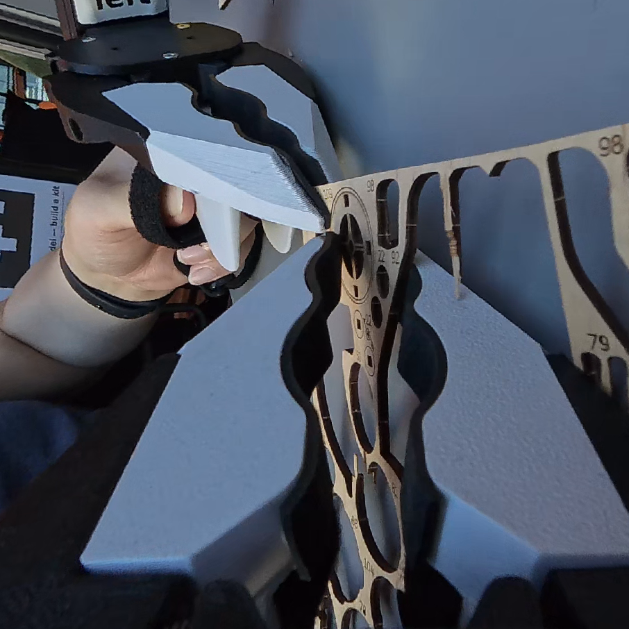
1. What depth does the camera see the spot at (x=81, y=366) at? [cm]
Depth: 43.5cm.
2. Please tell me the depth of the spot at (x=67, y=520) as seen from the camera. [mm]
Somewhere near 73mm.
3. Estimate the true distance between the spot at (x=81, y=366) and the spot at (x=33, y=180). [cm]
Just about 58.7cm.
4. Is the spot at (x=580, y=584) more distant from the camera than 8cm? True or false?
false
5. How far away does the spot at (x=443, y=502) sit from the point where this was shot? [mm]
About 70mm.
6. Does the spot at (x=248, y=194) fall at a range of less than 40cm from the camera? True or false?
true
